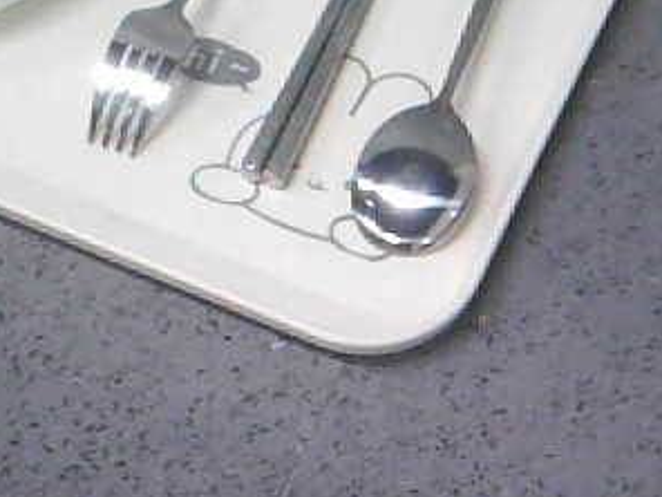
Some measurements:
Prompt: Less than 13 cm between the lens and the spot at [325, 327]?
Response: no

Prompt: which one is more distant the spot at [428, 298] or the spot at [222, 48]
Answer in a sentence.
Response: Given the spot at [428, 298] and the spot at [222, 48], the farther one from the lens is the spot at [222, 48].

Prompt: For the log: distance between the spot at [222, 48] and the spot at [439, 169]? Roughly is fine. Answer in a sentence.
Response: The direct distance between the spot at [222, 48] and the spot at [439, 169] works out to 9 cm.

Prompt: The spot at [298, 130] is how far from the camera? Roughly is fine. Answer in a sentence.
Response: Measured from the camera, the spot at [298, 130] is 35 cm away.

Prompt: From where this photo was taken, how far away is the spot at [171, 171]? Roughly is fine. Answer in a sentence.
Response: Relative to the camera, the spot at [171, 171] sits at a depth of 35 cm.

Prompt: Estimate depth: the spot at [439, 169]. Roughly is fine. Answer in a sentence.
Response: In camera coordinates, the spot at [439, 169] has a depth of 33 cm.

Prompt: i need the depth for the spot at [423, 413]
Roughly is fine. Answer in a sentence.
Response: The z-distance from the camera to the spot at [423, 413] is 30 cm.

